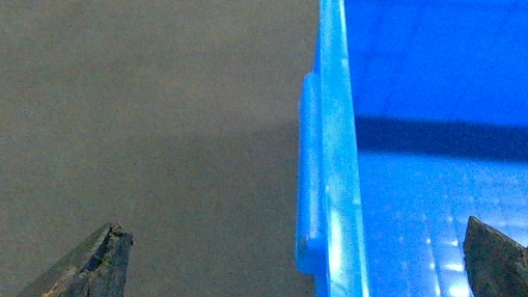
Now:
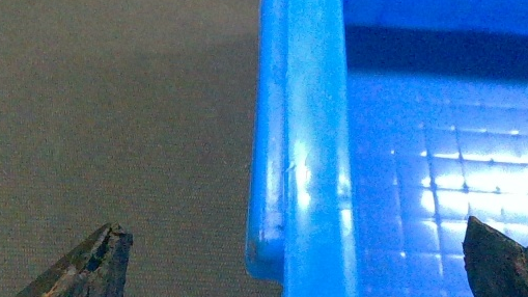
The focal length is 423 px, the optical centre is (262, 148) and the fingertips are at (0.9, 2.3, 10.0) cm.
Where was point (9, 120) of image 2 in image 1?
[95, 185]
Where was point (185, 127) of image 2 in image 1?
[231, 193]
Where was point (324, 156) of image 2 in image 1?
[347, 185]
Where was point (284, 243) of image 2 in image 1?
[323, 240]
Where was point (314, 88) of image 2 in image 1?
[341, 149]
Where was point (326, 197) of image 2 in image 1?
[347, 206]
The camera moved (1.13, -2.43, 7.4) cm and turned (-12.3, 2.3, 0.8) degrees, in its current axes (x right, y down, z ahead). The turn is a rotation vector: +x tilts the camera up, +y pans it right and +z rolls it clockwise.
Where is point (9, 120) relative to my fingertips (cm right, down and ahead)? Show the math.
Match in image 1: (95, 185)
Lens distortion: small
Corrected for the turn = (95, 185) rotated by (12.3, -2.3, -0.8) degrees = (74, 96)
Shift in x = 74 - 9 = 65 px
Pixels from centre = 74 - 262 = -188 px
Depth = (focal length * move right - pixels from centre * move ahead) / shift = (423 * 1.13 - (-188) * 7.4) / 65 = (477.99 - (-1391.2)) / 65 = 1869.19 / 65 = 28.8 cm
Right of the camera: about -17.4 cm
Down from the camera: about -1.9 cm
From the fingertips = (right, down, depth) - fingertips = (-17.4, -1.9, 28.8) - (0.9, 2.3, 10.0) = (-18.3, -4.2, 18.8) cm
Between the fingers? no
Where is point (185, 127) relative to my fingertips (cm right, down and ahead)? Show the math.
Match in image 1: (231, 193)
Lens distortion: small
Corrected for the turn = (231, 193) rotated by (12.3, -2.3, -0.8) degrees = (214, 102)
Shift in x = 214 - 185 = 29 px
Pixels from centre = 214 - 262 = -48 px
Depth = (focal length * move right - pixels from centre * move ahead) / shift = (423 * 1.13 - (-48) * 7.4) / 29 = (477.99 - (-355.2)) / 29 = 833.19 / 29 = 28.7 cm
Right of the camera = (x - centre x) * depth / focal length = (185 - 262) * 28.7 / 423 = -5.2 cm
Down from the camera = (y - centre y) * depth / focal length = (127 - 148) * 28.7 / 423 = -1.4 cm
From the fingertips = (right, down, depth) - fingertips = (-5.2, -1.4, 28.7) - (0.9, 2.3, 10.0) = (-6.1, -3.7, 18.7) cm
Between the fingers? no
